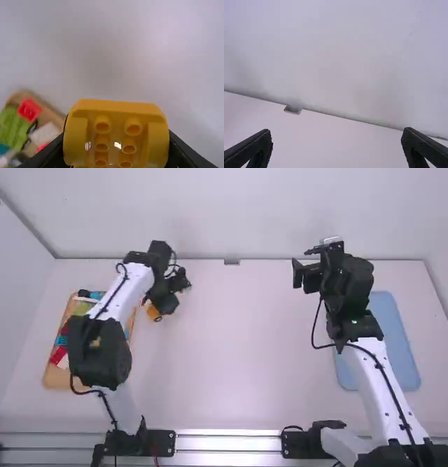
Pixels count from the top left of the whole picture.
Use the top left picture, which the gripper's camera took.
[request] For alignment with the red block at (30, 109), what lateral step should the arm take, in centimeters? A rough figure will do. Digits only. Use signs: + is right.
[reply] -15
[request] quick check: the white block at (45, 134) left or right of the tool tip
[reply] left
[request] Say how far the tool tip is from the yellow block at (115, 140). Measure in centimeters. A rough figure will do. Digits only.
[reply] 2
